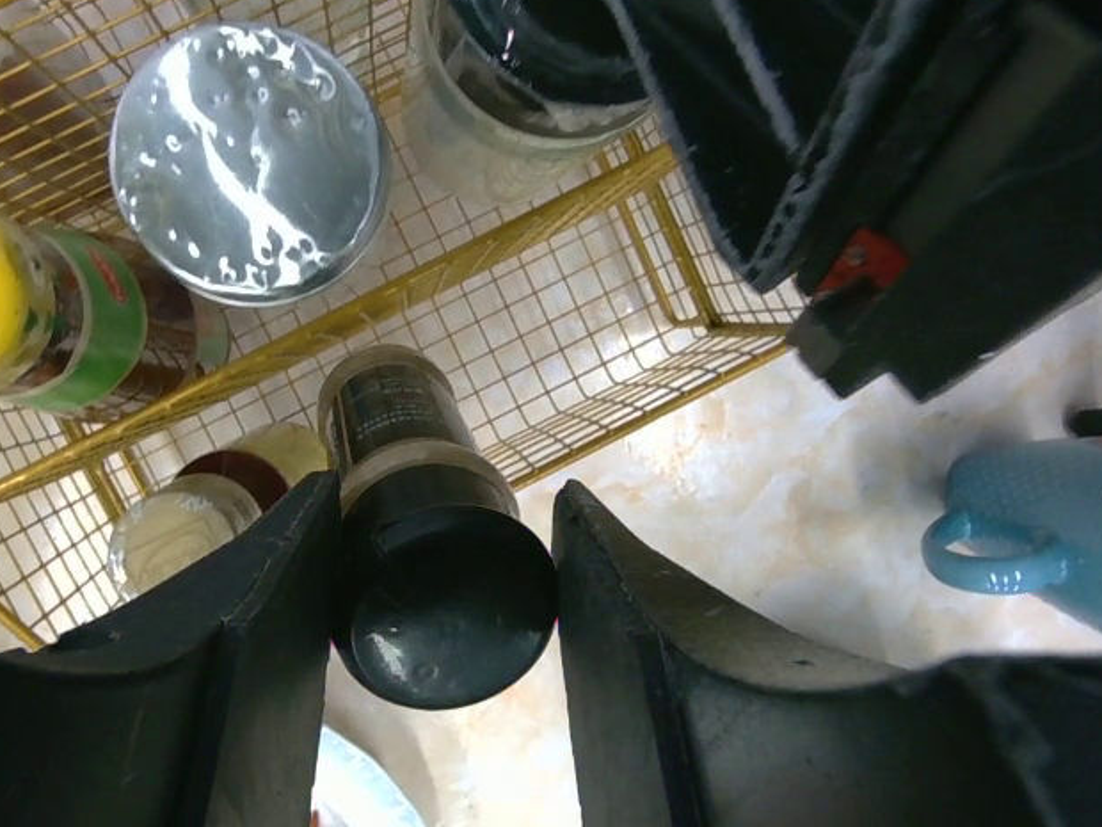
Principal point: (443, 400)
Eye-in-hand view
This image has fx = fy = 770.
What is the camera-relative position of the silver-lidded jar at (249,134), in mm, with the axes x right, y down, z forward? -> (-40, -54, 157)
